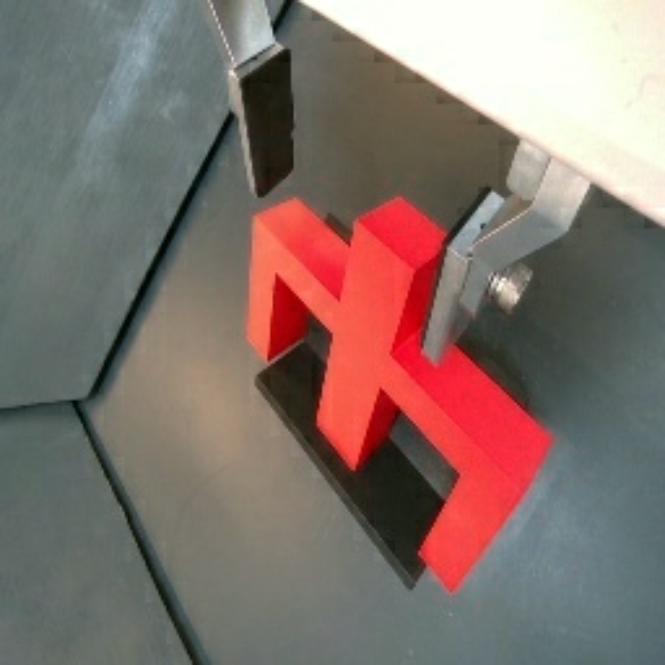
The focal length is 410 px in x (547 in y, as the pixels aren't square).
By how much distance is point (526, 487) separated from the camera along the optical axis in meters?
0.15

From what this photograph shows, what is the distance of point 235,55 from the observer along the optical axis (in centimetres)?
13.5

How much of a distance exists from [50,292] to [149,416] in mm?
110

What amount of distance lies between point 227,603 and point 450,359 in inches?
7.95

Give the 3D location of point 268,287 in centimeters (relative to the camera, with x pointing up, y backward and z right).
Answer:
(1.8, -22.1, -3.1)

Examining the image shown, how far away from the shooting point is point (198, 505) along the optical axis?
0.962 feet

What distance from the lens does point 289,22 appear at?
12.29 inches

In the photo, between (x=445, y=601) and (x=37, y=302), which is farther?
(x=37, y=302)

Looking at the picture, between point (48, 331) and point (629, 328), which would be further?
point (48, 331)

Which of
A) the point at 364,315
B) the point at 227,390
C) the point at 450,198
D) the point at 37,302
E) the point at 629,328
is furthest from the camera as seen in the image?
the point at 37,302

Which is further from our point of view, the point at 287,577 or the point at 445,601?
the point at 287,577

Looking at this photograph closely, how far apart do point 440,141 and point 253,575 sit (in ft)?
0.79

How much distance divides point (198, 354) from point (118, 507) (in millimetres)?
113

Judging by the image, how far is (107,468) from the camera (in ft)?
1.11

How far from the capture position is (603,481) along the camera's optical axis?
0.19 meters

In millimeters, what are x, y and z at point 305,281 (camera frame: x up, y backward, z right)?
(18, -198, -10)

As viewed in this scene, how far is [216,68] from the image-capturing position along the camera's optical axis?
12.15 inches

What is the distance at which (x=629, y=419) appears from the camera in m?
0.19

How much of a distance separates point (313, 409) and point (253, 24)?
0.15 meters

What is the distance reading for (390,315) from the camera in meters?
0.16

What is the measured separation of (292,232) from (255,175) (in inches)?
2.03

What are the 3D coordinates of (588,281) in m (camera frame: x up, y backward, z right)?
(0.019, -0.206, 0.135)

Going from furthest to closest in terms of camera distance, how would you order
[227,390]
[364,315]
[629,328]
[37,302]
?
[37,302], [227,390], [629,328], [364,315]
